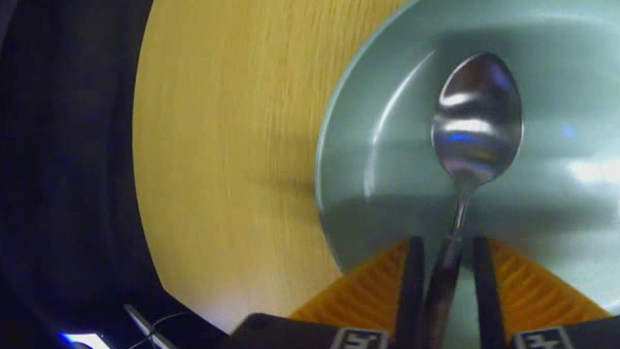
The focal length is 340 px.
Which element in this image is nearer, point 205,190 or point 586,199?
point 586,199

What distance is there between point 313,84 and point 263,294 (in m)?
0.19

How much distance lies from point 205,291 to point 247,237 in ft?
0.45

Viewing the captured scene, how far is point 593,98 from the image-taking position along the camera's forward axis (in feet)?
0.32

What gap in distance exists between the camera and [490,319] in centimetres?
8.0

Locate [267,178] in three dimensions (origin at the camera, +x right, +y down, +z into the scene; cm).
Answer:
(-3.0, 0.4, 23.2)

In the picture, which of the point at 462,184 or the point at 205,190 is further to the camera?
the point at 205,190

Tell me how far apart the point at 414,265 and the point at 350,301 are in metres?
0.03

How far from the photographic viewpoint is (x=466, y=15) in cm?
12.0

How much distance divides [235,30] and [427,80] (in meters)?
0.18

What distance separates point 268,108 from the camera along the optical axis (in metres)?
0.23

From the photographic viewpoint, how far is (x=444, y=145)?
13.4 cm

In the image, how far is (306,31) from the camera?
0.652 feet

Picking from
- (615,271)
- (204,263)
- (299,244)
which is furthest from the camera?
(204,263)

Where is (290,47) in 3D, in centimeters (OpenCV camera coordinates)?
(-1.7, -9.1, 20.8)

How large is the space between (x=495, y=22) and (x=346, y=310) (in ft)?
0.47

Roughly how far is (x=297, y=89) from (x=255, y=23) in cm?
7.8

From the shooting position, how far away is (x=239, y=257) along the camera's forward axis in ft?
0.89

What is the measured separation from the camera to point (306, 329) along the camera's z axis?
0.08 meters

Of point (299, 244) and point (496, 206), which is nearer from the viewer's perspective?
point (496, 206)

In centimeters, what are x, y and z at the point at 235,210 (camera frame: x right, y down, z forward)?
(-6.0, 3.3, 26.2)

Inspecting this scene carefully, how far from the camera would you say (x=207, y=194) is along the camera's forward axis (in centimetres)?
28.6

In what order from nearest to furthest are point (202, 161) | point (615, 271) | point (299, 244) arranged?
point (615, 271), point (299, 244), point (202, 161)
